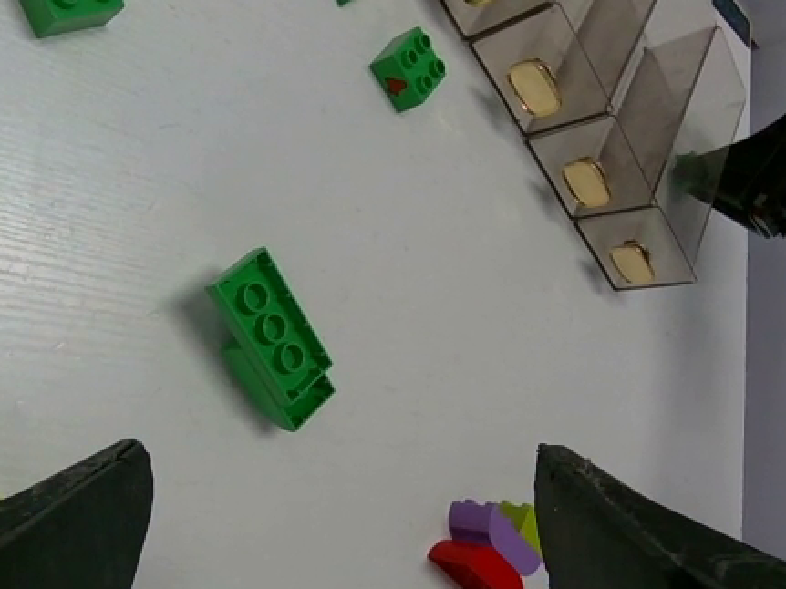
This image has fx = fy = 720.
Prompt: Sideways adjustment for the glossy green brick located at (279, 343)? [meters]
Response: Probably 0.03 metres to the left.

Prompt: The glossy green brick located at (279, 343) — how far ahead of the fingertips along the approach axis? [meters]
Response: 0.13 metres in the pointing direction.

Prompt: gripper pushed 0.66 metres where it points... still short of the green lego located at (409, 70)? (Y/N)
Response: N

